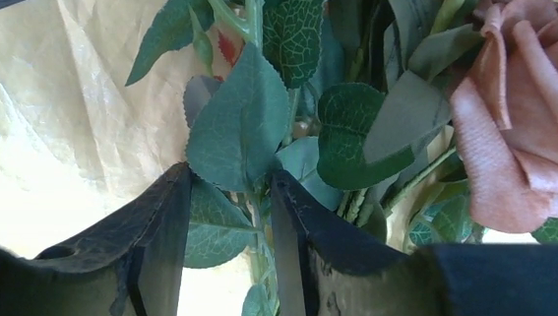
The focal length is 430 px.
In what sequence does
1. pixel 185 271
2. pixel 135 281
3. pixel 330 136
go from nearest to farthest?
1. pixel 135 281
2. pixel 330 136
3. pixel 185 271

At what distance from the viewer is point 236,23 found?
115 mm

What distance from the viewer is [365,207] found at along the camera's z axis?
0.509 feet

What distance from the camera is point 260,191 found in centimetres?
13.8

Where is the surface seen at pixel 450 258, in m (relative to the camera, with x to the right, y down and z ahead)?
(0.014, 0.008, 0.037)

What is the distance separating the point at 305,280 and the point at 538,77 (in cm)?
8.1

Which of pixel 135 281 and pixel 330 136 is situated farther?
pixel 330 136

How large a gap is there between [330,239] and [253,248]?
0.07m

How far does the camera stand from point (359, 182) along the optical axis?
0.443ft

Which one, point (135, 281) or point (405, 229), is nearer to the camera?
point (135, 281)

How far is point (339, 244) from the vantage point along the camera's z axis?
0.273 ft

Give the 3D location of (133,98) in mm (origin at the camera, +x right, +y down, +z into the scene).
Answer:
(-47, -19, 132)

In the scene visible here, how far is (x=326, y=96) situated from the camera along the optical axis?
132mm

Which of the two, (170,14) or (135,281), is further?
(170,14)

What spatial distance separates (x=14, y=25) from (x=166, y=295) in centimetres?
9.0

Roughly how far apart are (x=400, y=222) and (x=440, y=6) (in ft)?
0.29

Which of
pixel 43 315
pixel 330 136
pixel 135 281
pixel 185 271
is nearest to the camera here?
pixel 43 315

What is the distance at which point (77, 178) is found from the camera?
0.458 ft

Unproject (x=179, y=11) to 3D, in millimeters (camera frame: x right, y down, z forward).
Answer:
(-29, -43, 119)

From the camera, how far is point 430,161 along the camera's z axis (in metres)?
0.16

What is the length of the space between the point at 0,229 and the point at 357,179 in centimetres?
12.2

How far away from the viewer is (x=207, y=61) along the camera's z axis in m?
0.13
